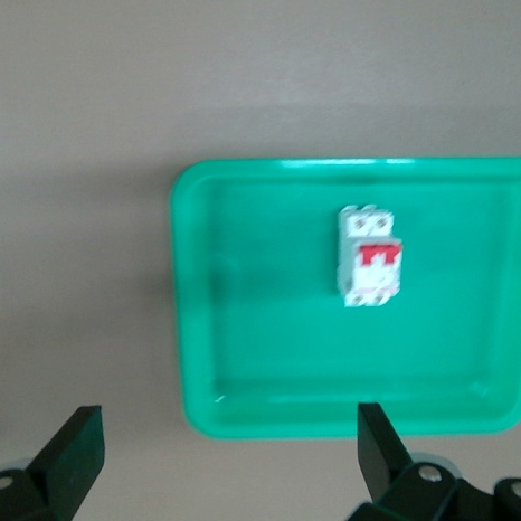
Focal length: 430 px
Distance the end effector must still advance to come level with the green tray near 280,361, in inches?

10.0 inches

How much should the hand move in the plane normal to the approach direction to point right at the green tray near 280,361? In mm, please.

right by 34 millimeters / down by 76 millimeters

